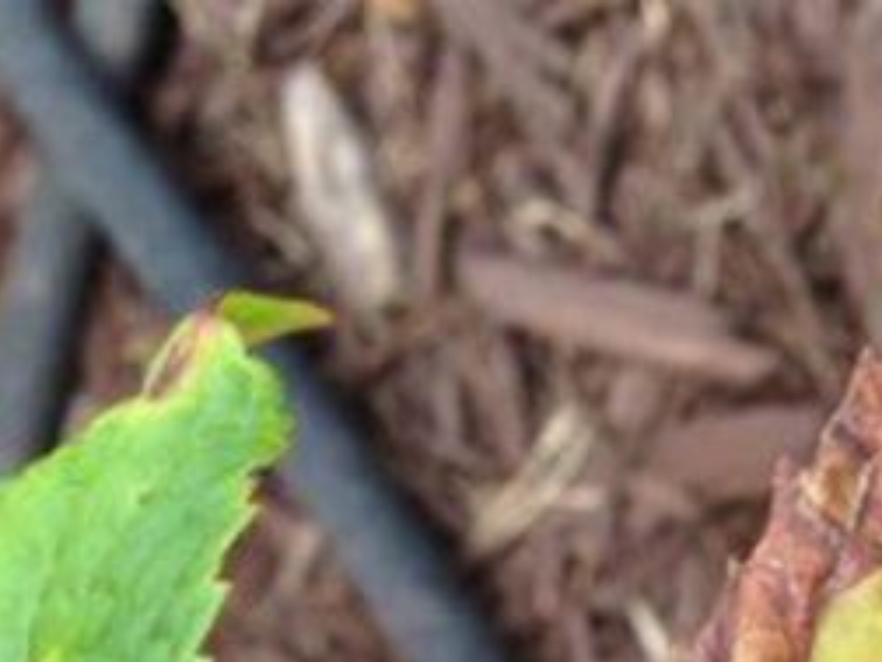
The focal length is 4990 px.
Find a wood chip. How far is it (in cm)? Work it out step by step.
Position in the image: (610, 316)
Edge pixels: (460, 271), (775, 366)
Apparent size = sqrt((775 - 460)^2 + (366 - 271)^2) = 329 px
Physical size ≈ 4.2 cm
Distance from the camera = focal length * physical size / apparent size = 4990 * 4.2 / 329 = 63.7 cm
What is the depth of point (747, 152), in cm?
62.5
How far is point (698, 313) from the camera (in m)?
0.628
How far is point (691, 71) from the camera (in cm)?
63.0
